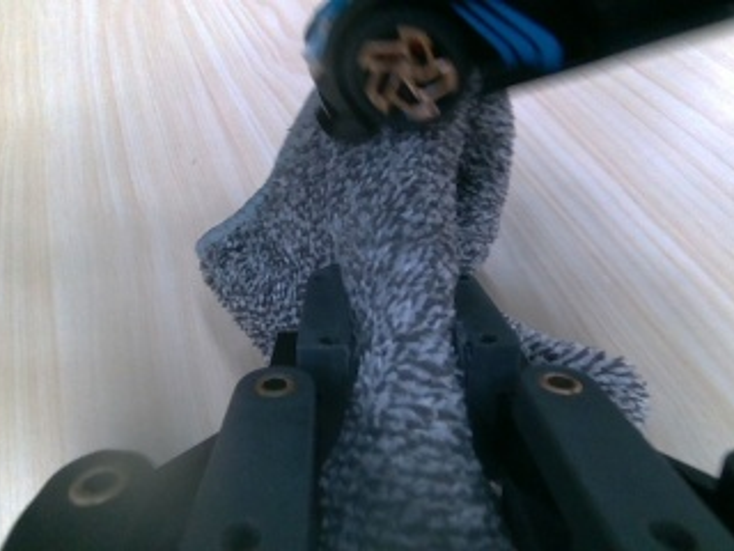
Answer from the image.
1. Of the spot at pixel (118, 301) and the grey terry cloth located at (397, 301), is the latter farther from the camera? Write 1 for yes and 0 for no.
0
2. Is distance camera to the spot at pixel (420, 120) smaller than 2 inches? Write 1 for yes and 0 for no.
0
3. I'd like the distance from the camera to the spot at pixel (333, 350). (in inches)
2.9 inches.
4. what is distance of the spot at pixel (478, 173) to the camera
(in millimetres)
114 millimetres.
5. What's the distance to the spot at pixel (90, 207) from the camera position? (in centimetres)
20.8 centimetres.
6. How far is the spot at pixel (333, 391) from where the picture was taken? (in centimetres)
7.4 centimetres.
